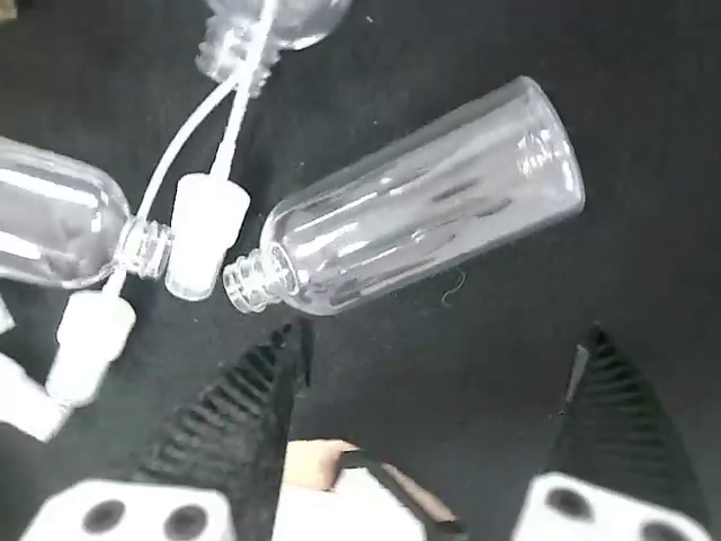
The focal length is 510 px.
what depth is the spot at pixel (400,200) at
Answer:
6.0 inches
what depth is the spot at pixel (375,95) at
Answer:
6.5 inches
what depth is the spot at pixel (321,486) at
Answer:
9.3 inches
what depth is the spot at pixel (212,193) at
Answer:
6.6 inches
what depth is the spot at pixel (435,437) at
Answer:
8.8 inches
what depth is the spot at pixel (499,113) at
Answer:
5.8 inches
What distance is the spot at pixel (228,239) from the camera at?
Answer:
7.0 inches
